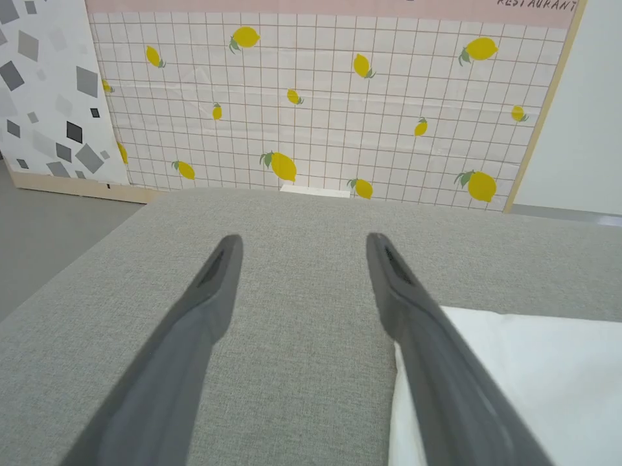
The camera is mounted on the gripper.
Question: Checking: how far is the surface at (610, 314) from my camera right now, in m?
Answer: 0.295m

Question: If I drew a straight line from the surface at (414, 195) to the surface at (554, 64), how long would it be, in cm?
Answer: 45.9cm

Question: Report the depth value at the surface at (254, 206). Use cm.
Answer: 46.0cm

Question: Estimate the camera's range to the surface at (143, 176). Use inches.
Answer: 43.6in

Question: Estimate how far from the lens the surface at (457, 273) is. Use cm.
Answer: 34.0cm

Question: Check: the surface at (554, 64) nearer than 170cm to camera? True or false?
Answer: True

